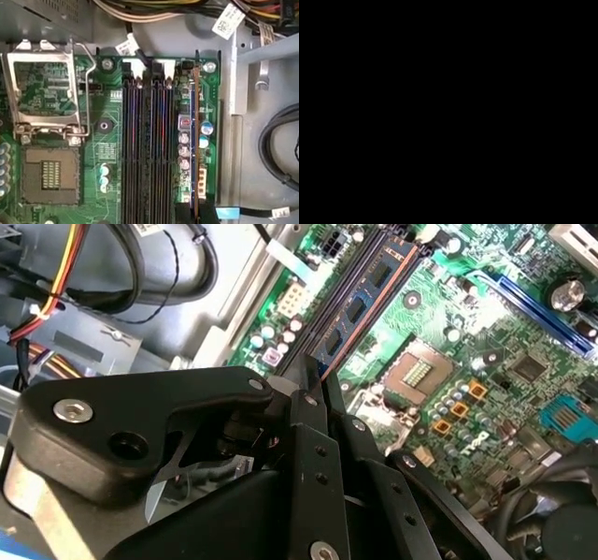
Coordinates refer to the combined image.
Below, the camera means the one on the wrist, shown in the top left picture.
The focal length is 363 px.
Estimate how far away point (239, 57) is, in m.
0.25
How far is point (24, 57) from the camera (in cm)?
22.9
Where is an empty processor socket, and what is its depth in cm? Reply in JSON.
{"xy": [50, 172], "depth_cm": 25.6}
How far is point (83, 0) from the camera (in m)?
0.23
